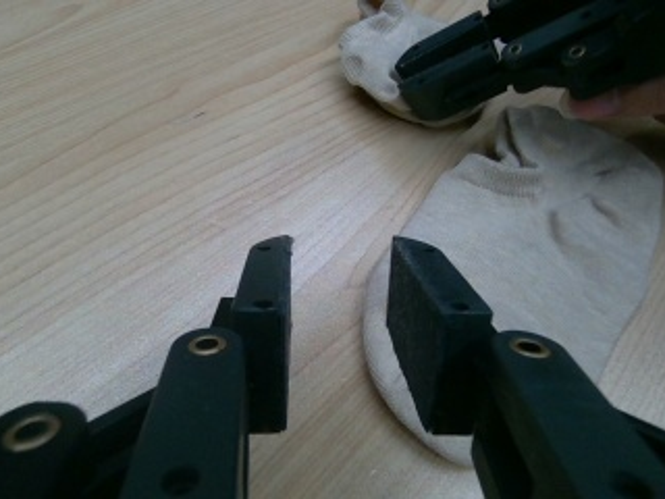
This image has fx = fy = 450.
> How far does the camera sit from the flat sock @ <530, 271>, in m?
0.175 m
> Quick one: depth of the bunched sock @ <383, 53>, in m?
0.217 m
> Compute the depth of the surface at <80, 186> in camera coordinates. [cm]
16.9 cm
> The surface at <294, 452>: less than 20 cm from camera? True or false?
True
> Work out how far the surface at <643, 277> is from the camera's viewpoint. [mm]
186 mm
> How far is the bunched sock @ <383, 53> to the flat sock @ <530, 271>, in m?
0.121 m
